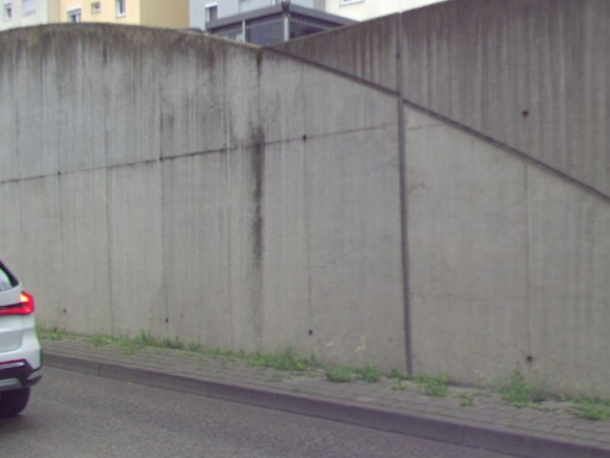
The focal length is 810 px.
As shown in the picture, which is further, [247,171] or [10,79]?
[10,79]

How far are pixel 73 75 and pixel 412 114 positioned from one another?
6.07 meters

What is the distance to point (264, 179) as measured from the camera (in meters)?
8.82

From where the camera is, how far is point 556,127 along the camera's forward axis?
6279 millimetres

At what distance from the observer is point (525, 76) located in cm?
647

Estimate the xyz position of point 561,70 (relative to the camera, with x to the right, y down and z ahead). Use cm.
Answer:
(201, -121, 626)

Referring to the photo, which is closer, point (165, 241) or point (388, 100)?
point (388, 100)

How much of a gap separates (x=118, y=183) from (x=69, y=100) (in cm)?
169

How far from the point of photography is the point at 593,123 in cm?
602

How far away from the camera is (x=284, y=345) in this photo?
822cm

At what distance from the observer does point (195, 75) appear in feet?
31.5

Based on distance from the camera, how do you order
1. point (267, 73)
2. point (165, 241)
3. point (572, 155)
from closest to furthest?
point (572, 155)
point (267, 73)
point (165, 241)

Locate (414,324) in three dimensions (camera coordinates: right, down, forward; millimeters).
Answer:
(1002, 852, 7347)

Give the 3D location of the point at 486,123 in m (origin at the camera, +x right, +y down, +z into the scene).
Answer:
(1.53, -0.86, 6.77)

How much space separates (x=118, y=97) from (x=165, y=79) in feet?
3.39

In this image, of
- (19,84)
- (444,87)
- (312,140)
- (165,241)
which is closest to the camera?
(444,87)

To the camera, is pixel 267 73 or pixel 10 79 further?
pixel 10 79

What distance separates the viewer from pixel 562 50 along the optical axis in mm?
6272

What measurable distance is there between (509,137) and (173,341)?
174 inches

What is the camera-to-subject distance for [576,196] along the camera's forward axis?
6.17 m

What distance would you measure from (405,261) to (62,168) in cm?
645

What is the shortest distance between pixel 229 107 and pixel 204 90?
1.75ft

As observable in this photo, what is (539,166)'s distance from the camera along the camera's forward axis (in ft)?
21.0
